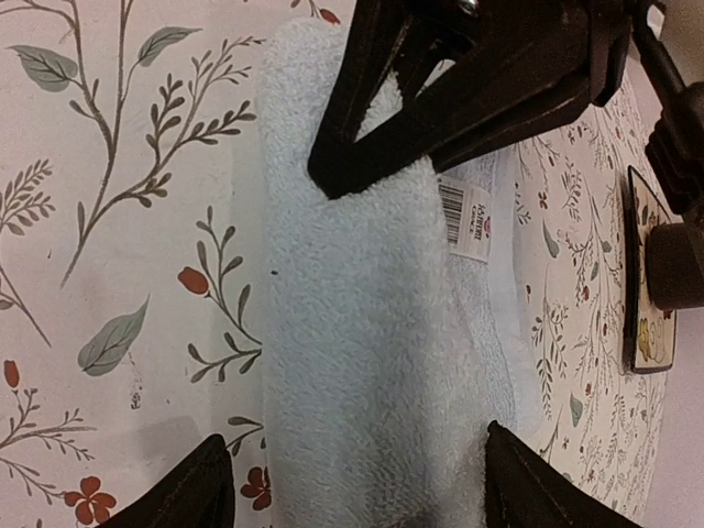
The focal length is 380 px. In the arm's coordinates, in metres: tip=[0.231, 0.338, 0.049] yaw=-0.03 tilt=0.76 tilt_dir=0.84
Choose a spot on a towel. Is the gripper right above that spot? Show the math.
Towel: at (380, 400)
Where the gripper would land: (358, 453)
Offset right in the image ≈ 0.001 m
Offset up in the image ≈ 0.017 m
Image right, in the arm's axes = (cos(yaw), sin(yaw)) = (cos(-0.03), sin(-0.03)) = (1.000, -0.030)
Image up, in the arm's axes = (-sin(yaw), cos(yaw)) = (0.030, 1.000)
Move = offset right * image right + offset up * image up = 0.001 * (1.000, -0.030) + 0.017 * (0.030, 1.000) = (0.002, 0.017) m
Target = tip + move = (0.231, 0.338) + (0.002, 0.017) = (0.233, 0.355) m
Length of the move = sqrt(0.002^2 + 0.017^2) = 0.017 m
Lined up (within 0.02 m)? 0.017 < 0.02, so yes
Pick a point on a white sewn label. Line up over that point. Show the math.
White sewn label: at (465, 200)
Where the gripper would land: (358, 453)
Offset right in the image ≈ 0.066 m
Offset up in the image ≈ 0.083 m
Image right, in the arm's axes = (cos(yaw), sin(yaw)) = (cos(-0.03), sin(-0.03)) = (1.000, -0.030)
Image up, in the arm's axes = (-sin(yaw), cos(yaw)) = (0.030, 1.000)
Move = offset right * image right + offset up * image up = 0.066 * (1.000, -0.030) + 0.083 * (0.030, 1.000) = (0.068, 0.081) m
Target = tip + move = (0.231, 0.338) + (0.068, 0.081) = (0.299, 0.419) m
Length of the move = sqrt(0.068^2 + 0.081^2) = 0.106 m
Lined up already (within 0.02 m)? 0.106 >= 0.02, so no
